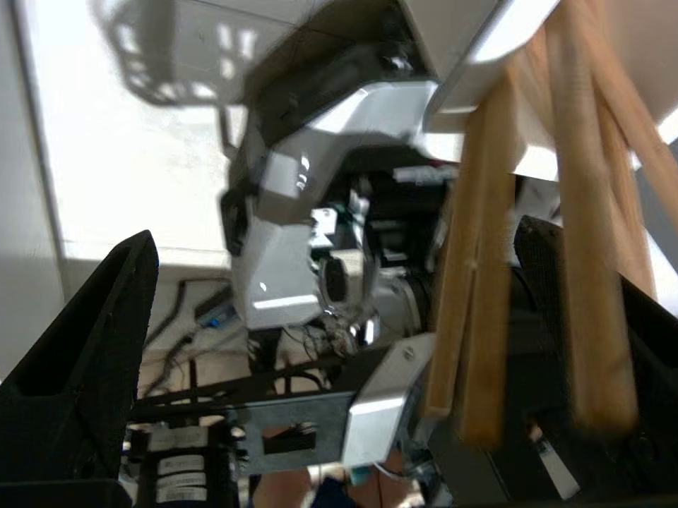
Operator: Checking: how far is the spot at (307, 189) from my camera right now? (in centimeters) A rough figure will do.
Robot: 61
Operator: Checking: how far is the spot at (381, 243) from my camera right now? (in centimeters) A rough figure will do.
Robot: 78
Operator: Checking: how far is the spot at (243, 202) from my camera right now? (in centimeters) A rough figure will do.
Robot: 66
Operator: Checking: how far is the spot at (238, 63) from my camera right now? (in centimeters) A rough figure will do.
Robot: 70
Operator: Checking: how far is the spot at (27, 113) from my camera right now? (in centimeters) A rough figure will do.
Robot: 69
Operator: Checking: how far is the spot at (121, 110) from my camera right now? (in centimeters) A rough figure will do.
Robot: 72
